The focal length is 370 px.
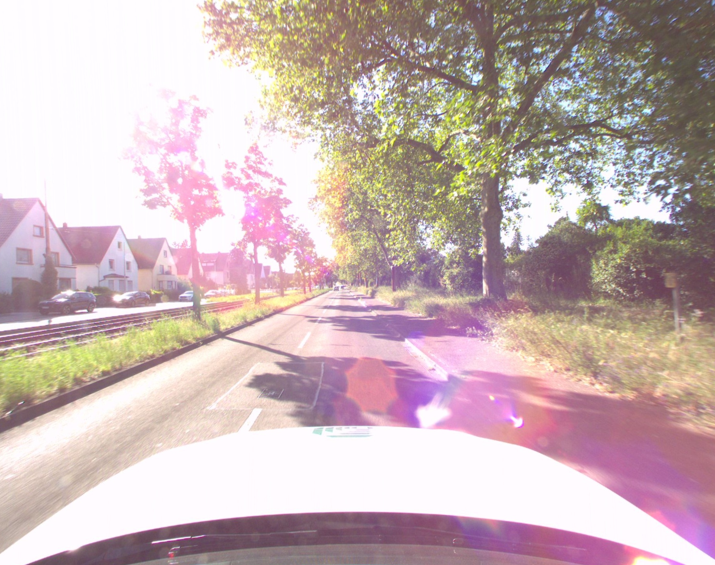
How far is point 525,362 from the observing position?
21.5ft

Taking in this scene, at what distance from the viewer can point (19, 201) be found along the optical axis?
35556mm

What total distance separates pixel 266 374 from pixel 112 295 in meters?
40.2

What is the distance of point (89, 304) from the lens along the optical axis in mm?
29450

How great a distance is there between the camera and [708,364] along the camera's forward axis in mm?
3791

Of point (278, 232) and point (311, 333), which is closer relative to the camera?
point (311, 333)

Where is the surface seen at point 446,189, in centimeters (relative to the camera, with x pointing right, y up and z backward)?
(147, 154, -638)

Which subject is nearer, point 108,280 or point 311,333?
point 311,333

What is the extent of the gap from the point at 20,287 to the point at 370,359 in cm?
3588

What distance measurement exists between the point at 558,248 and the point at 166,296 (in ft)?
157

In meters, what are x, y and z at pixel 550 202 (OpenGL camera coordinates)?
(8.37, 3.43, -16.84)

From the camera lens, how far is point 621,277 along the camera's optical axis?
1465 centimetres

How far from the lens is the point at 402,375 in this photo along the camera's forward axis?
20.8 feet

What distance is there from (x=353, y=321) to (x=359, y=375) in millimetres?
8877

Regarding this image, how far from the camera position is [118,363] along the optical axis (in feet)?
21.7

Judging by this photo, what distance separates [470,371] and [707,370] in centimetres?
280

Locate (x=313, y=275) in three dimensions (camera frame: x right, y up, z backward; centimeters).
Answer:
(-878, 128, -7273)

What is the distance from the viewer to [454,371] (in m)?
6.16

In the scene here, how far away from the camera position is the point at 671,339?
16.8 feet

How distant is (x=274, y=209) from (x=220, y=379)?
1639 cm

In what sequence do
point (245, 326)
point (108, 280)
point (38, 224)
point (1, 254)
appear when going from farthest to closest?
point (108, 280), point (38, 224), point (1, 254), point (245, 326)

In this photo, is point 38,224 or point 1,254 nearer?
point 1,254

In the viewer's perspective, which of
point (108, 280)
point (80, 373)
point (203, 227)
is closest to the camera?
point (80, 373)
